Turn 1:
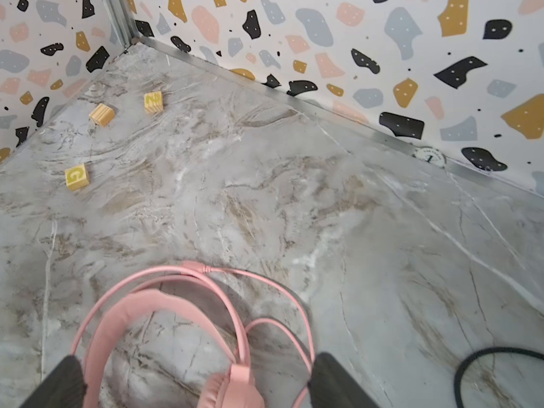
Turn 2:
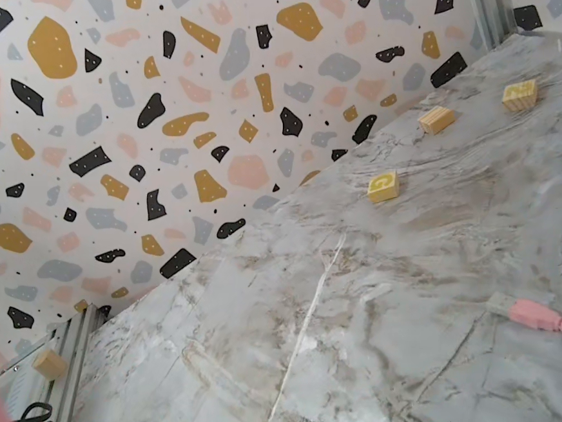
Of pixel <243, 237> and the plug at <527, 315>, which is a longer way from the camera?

pixel <243, 237>

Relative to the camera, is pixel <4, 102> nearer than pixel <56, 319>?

yes

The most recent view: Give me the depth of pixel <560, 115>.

about 434 millimetres

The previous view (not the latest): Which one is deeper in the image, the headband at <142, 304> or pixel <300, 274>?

pixel <300, 274>

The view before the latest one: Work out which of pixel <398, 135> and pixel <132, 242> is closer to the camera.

pixel <132, 242>

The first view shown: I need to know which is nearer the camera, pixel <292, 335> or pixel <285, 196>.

pixel <292, 335>

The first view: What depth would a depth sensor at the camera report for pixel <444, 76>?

about 429 millimetres

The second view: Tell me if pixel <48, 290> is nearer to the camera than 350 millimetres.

no

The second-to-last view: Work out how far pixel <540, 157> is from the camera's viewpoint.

about 452 millimetres

